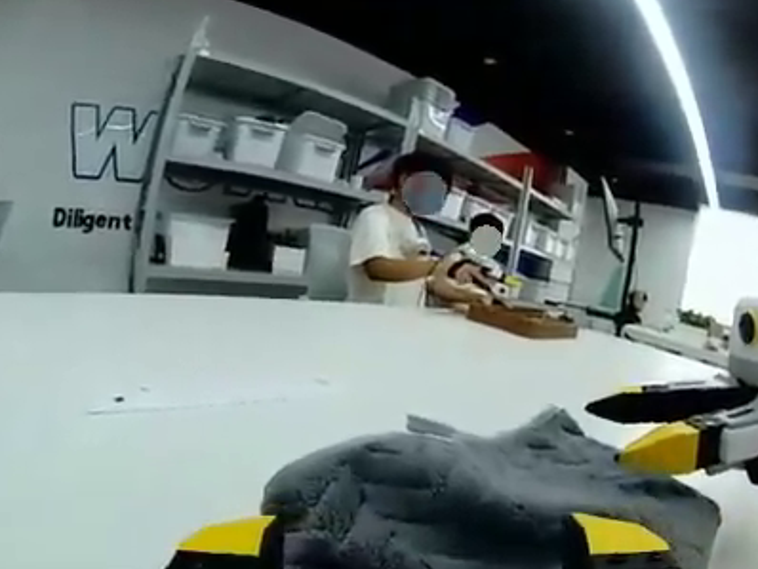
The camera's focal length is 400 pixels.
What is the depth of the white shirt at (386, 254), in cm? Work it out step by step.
Real size: about 26.3 cm
Endpoints: (351, 252), (416, 256)
Size in the image = sqrt((416 - 351)^2 + (256 - 252)^2) = 65 px
Distance from the camera = focal length * real size / size in the image = 400 * 26.3 / 65 = 161.8 cm
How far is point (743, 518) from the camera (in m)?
0.253
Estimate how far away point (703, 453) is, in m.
0.184
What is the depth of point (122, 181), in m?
1.755
